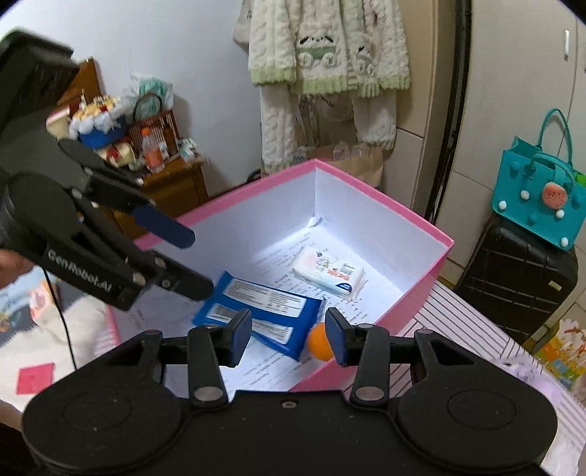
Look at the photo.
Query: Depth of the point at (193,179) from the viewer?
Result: Looks like 97.9 centimetres.
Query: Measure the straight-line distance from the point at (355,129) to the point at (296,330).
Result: Looks like 117.7 centimetres.
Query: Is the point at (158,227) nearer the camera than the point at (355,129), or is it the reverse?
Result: That would be the point at (158,227).
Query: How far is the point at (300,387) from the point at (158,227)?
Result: 15.0 centimetres or so.
